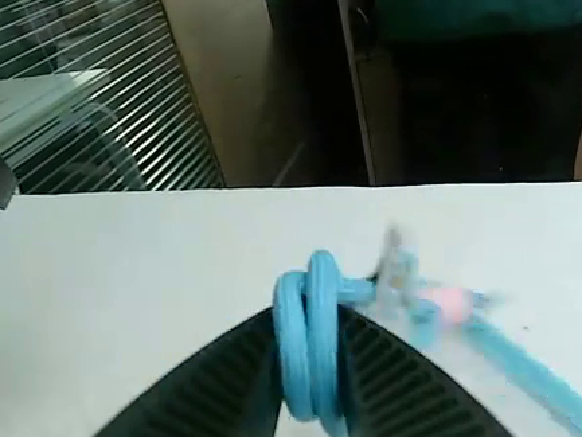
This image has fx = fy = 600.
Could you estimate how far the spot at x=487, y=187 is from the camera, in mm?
566 mm
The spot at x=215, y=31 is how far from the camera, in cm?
138.1 cm
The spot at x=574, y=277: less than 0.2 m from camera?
no
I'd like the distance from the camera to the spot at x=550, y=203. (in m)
0.525 m
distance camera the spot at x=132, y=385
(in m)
0.439 m
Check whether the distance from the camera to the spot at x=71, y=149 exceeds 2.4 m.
no
